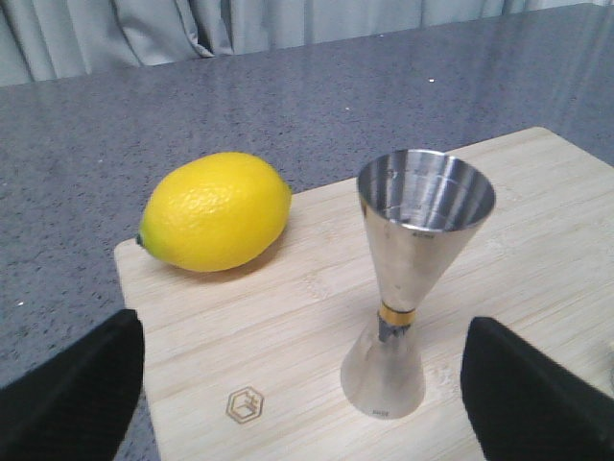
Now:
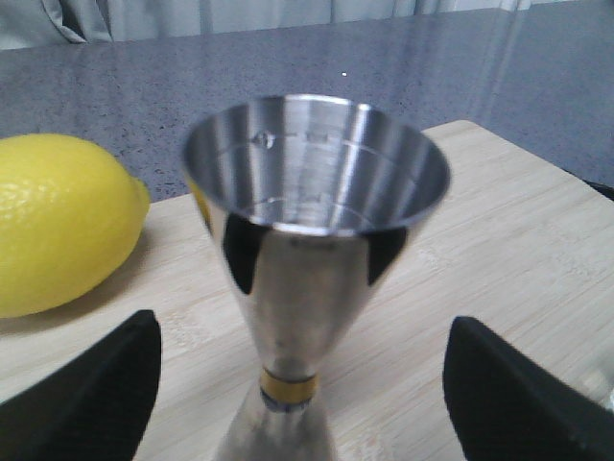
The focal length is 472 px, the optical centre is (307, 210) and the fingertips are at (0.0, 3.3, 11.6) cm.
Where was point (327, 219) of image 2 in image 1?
[426, 219]
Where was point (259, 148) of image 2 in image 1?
[390, 178]
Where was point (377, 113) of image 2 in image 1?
[460, 161]
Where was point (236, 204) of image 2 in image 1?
[377, 208]
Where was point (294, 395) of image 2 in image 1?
[400, 321]
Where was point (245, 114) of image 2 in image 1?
[386, 160]
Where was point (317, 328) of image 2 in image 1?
[417, 282]
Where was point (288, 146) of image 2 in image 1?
[405, 177]
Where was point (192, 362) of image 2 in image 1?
[323, 308]
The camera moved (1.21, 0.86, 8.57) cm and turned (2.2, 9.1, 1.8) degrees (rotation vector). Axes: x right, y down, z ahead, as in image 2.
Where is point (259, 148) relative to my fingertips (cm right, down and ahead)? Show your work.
Match in image 1: (390, 178)
Lens distortion: small
Without the rotation = (390, 178) rotated by (-2.2, -9.1, -1.8) degrees = (313, 195)
Parallax in x = 313 − 259 = 54 px
Pixels from centre = 313 − 307 = 6 px
Depth = (focal length × move right − pixels from centre × move ahead) ÷ parallax = (472 × 1.21 − 6 × 8.57) ÷ 54 = (571.12 − 51.42) ÷ 54 = 519.7 ÷ 54 = 9.6 cm
Right of the camera = (x − centre x) × depth ÷ focal length = (259 − 307) × 9.6 ÷ 472 = -1.0 cm
Down from the camera = (y − centre y) × depth ÷ focal length = (148 − 210) × 9.6 ÷ 472 = -1.3 cm
Offset = (right, down, depth) − fingertips = (-1.0, -1.3, 9.6) − (0.0, 3.3, 11.6) = (-1.0, -4.6, -2.0) cm
Is that point where the fingertips would close? no
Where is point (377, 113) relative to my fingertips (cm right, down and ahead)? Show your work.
Match in image 1: (460, 161)
Lens distortion: small
Without the rotation = (460, 161) rotated by (-2.2, -9.1, -1.8) degrees = (379, 177)
Parallax in y = 177 − 113 = 64 px
Pixels from centre = 177 − 210 = -33 px
Depth = (focal length × move down − pixels from centre × move ahead) ÷ parallax = (472 × 0.86 − (-33) × 8.57) ÷ 64 = (405.92 − (-282.81)) ÷ 64 = 688.73 ÷ 64 = 10.8 cm
Right of the camera = (x − centre x) × depth ÷ focal length = (377 − 307) × 10.8 ÷ 472 = 1.6 cm
Down from the camera = (y − centre y) × depth ÷ focal length = (113 − 210) × 10.8 ÷ 472 = -2.2 cm
Offset = (right, down, depth) − fingertips = (1.6, -2.2, 10.8) − (0.0, 3.3, 11.6) = (1.6, -5.5, -0.8) cm
Is that point where the fingertips would close? no
